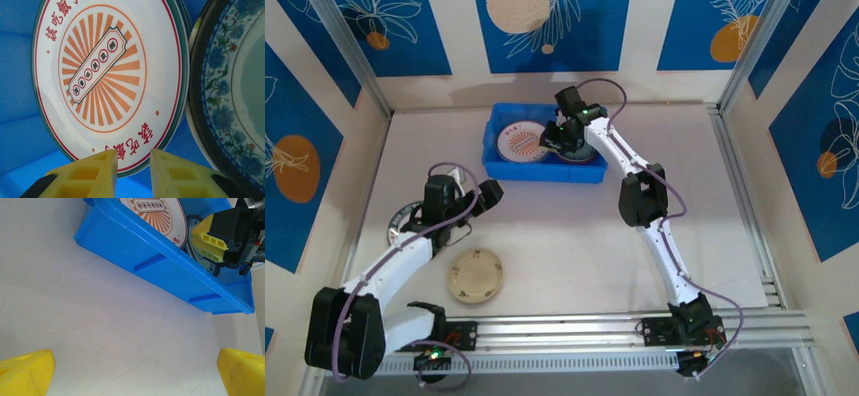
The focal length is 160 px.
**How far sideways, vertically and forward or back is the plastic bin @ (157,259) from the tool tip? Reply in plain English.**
Head 0.030 meters right, 0.024 meters up and 0.141 meters forward.

